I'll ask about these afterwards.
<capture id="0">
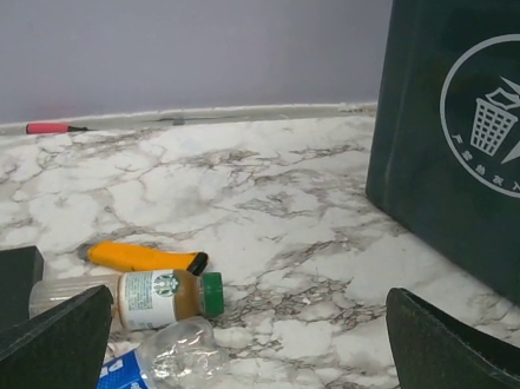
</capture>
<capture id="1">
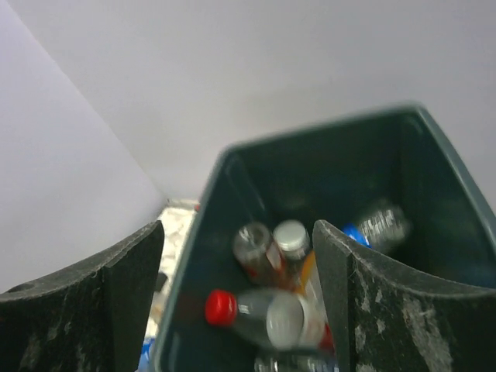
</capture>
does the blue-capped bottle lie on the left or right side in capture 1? right
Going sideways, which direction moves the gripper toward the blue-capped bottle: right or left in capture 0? left
